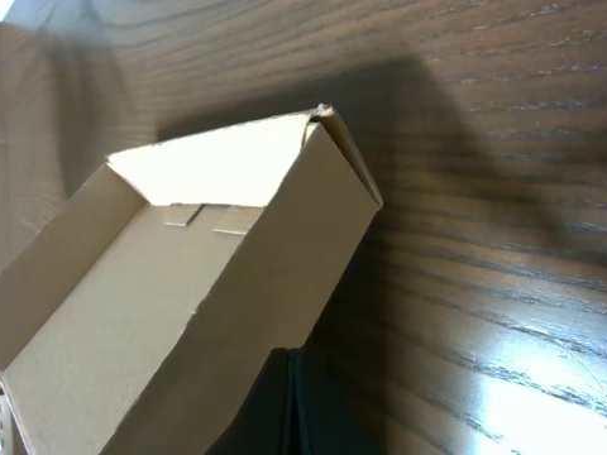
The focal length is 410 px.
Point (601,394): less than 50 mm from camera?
no

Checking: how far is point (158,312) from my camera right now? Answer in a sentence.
Point (158,312) sits 177 mm from the camera.

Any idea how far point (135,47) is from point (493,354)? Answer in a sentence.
The direct distance between point (135,47) and point (493,354) works out to 296 mm.

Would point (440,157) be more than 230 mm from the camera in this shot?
no

